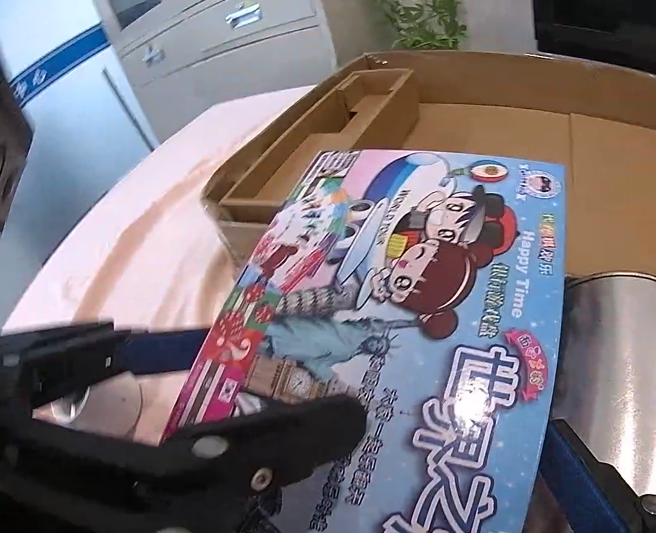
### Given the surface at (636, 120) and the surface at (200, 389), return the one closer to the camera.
the surface at (200, 389)

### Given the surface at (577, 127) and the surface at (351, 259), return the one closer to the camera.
the surface at (351, 259)

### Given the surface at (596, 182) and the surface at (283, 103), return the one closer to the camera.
the surface at (596, 182)

